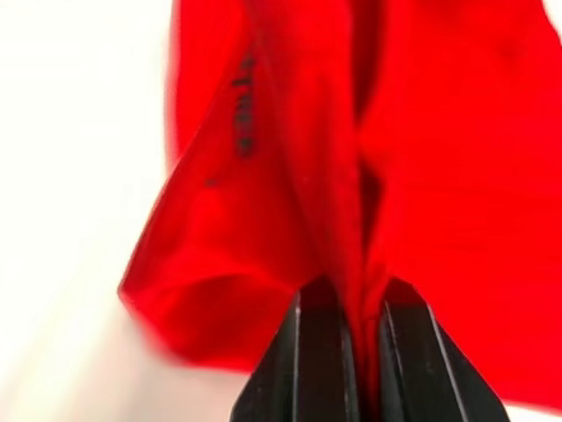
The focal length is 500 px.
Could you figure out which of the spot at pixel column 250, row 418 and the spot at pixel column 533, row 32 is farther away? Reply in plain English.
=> The spot at pixel column 533, row 32 lies farther out.
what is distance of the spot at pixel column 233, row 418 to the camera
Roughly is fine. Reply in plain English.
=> About 64 mm.
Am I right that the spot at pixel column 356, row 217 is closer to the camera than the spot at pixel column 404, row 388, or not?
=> no
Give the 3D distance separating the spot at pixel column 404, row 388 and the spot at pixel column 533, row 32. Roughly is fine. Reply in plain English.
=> approx 243 mm
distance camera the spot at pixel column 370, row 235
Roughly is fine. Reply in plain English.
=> Looks like 80 mm.
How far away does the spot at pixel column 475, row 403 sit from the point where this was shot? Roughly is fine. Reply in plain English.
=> It's about 60 mm away.
